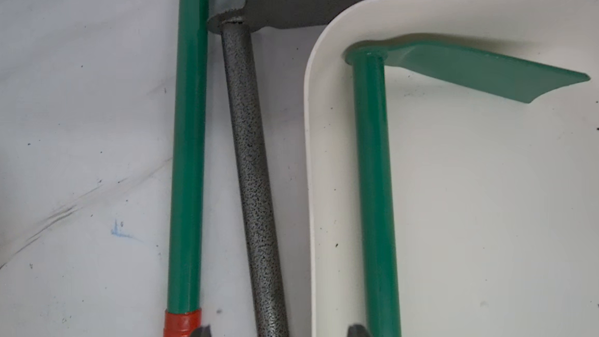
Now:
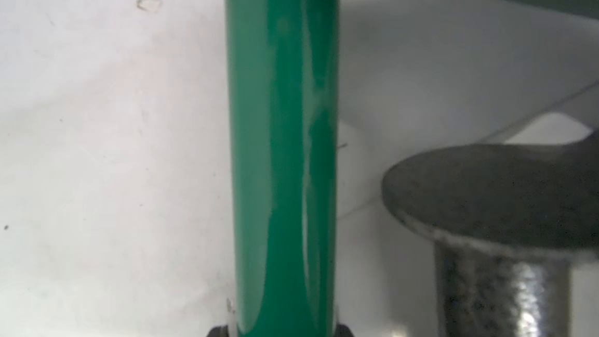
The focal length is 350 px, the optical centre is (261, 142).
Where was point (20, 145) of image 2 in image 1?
[87, 33]
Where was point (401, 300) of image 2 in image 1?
[216, 81]
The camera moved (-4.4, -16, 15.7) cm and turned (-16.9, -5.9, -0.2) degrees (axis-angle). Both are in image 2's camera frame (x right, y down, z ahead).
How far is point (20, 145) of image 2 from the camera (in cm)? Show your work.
Same point in image 1: (87, 33)
Lens distortion: small, but non-square pixels can throw off triangulation
Depth by eye ≈ 9.5 cm
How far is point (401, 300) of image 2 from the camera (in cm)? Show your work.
Same point in image 1: (216, 81)
Lens distortion: small, but non-square pixels can throw off triangulation
Depth by eye ≈ 9.2 cm
